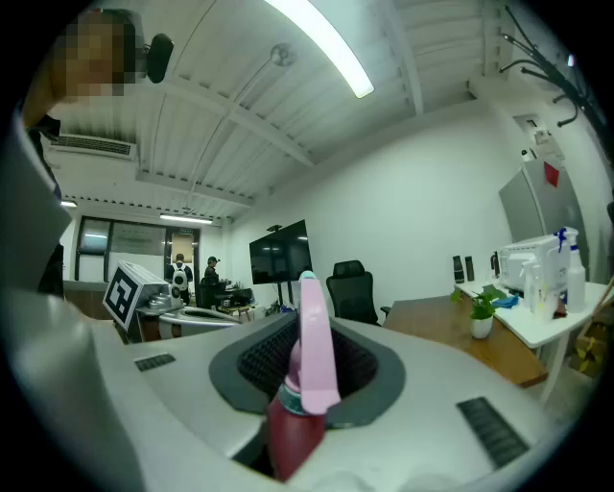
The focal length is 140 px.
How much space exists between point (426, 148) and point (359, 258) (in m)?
1.435

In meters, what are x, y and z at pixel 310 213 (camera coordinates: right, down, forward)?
(0.033, -0.440, 2.041)

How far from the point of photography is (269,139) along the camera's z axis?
149.6cm

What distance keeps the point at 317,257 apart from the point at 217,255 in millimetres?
3182

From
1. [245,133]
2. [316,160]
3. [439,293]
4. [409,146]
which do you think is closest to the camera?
[439,293]

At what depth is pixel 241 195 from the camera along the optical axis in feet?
9.431

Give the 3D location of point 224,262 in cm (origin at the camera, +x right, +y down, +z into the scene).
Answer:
(-226.1, 49.7, 361.4)

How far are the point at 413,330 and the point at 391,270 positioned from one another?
89.6cm

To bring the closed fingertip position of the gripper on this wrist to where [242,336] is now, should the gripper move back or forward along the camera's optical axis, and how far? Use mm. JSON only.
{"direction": "back", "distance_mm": 34}

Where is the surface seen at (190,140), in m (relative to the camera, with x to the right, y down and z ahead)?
(-1.524, -1.345, 1.323)

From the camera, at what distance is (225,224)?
376.1cm

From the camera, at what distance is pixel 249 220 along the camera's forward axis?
3104 mm

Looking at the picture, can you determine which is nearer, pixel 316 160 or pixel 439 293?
pixel 439 293

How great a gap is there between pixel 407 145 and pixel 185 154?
286.5cm

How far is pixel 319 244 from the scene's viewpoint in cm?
191.0

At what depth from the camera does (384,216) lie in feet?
4.650

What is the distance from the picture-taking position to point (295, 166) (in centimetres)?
223.9

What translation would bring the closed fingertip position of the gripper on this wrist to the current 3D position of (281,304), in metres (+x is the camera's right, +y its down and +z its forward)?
(-0.365, 0.784, 1.828)

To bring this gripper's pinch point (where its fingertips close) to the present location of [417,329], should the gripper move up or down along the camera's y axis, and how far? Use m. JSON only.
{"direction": "down", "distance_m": 0.343}

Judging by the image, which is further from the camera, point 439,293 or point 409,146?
point 409,146

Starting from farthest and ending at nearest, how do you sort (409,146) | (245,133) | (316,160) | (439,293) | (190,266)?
(190,266) → (316,160) → (245,133) → (409,146) → (439,293)

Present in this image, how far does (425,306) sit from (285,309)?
1.427 m

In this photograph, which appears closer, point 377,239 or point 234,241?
point 377,239

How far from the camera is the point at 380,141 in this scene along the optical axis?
56.36 inches

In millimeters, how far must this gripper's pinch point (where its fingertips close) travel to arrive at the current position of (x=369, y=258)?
1545

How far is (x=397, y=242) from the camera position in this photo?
132.4 cm

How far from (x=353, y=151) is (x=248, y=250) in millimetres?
2721
